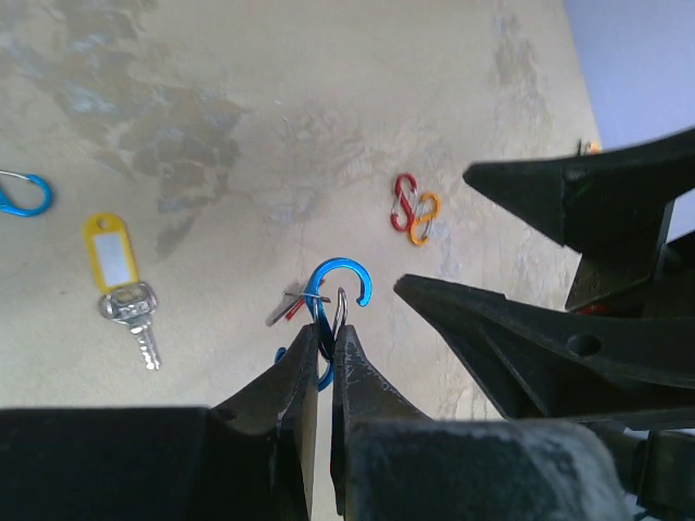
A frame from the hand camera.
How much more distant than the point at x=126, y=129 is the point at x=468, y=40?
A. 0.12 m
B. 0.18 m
B.
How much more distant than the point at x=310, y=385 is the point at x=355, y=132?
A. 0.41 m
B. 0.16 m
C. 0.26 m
C.
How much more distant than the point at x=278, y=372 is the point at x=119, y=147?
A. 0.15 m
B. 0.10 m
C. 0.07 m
A.
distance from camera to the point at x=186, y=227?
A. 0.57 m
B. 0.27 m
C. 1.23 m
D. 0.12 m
B.
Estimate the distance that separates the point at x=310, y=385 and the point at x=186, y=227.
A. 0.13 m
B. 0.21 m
B.
